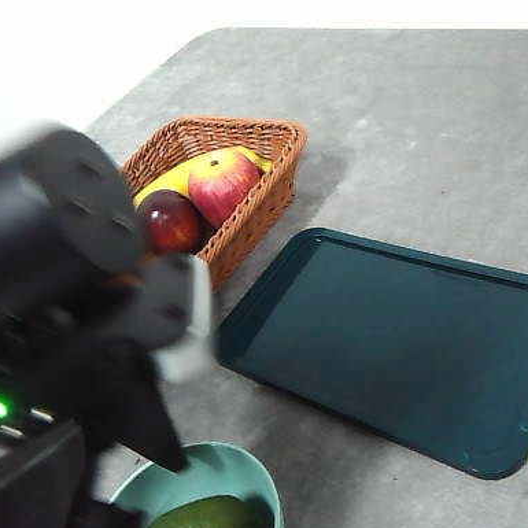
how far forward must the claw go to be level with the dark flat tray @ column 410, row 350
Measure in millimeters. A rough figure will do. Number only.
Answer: 311
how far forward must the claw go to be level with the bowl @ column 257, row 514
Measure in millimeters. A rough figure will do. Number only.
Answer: 198
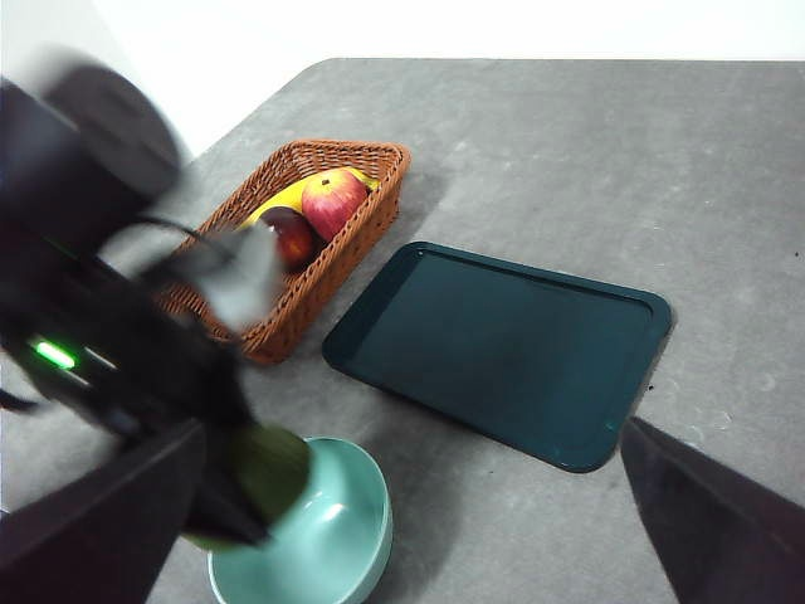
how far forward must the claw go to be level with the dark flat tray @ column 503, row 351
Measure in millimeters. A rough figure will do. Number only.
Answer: 313
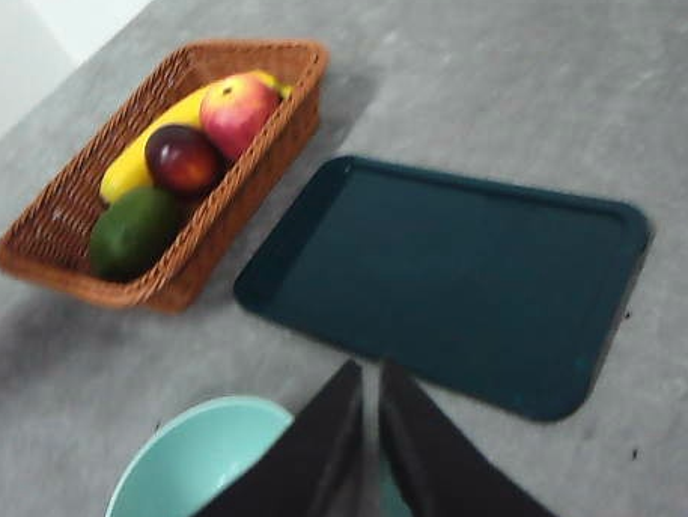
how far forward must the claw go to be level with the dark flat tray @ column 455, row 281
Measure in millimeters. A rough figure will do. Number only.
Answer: 309
